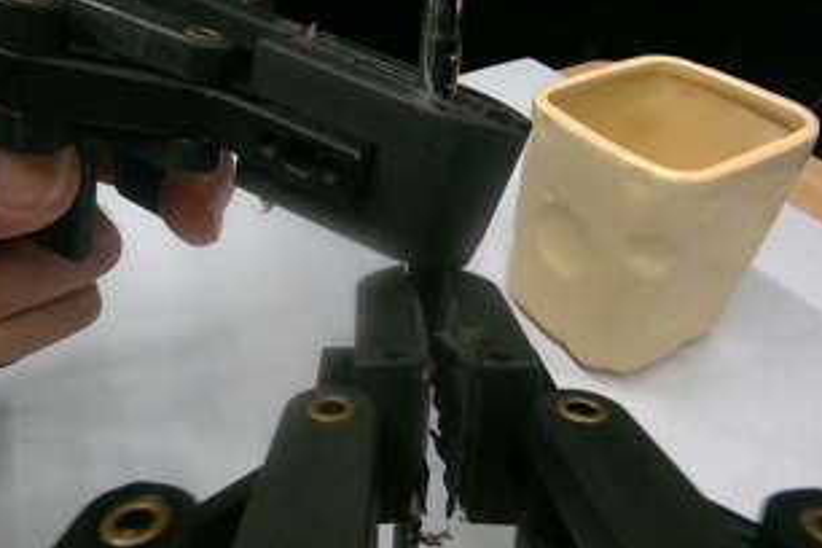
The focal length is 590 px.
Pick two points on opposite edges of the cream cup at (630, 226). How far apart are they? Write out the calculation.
True size ≈ 13.6 cm
Opposite edges: (576, 359), (697, 66)
Apparent size = √((697 − 576)² + (359 − 66)²) = 317 px
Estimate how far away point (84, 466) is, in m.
0.251
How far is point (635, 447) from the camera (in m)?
0.066
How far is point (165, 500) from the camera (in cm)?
6.1
